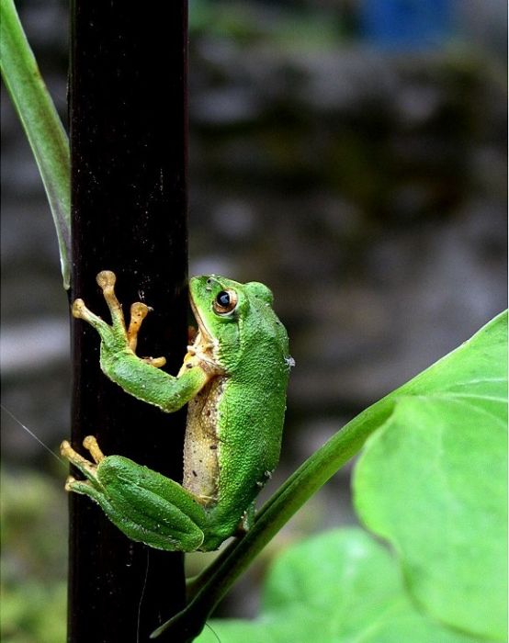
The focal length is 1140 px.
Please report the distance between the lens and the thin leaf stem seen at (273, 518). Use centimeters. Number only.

17.7

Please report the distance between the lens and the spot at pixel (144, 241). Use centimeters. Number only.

17.1

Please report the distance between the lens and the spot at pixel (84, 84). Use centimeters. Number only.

16.6

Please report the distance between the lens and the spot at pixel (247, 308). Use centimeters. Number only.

26.5

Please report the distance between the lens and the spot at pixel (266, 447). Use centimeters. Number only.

24.5

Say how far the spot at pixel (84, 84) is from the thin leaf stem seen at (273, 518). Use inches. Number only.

2.8

